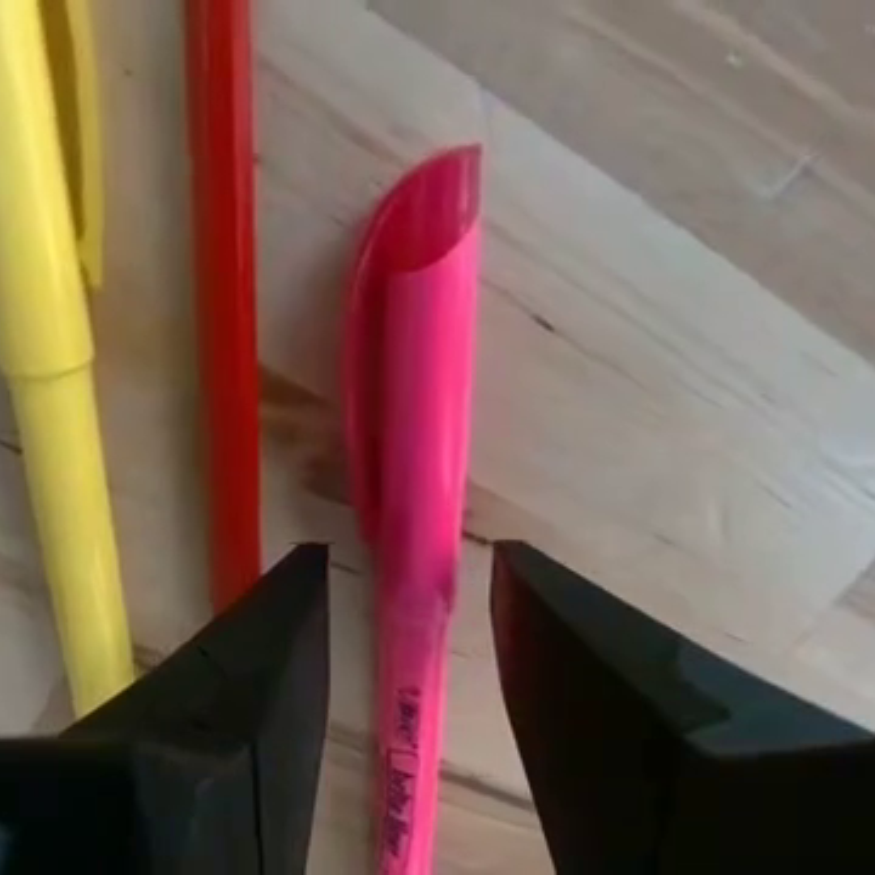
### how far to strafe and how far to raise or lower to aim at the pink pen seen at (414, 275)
0.002 m to the left, 0.041 m up

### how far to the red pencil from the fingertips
about 0.070 m

